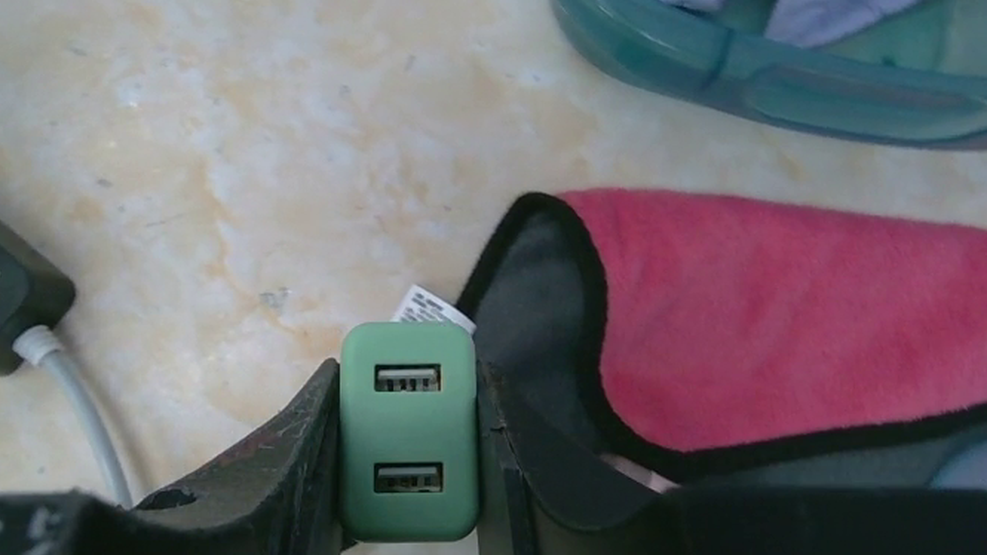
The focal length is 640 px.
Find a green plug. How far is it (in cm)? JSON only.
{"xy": [407, 434], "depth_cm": 11.5}
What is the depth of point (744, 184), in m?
0.280
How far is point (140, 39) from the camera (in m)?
0.277
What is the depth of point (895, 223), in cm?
26.6
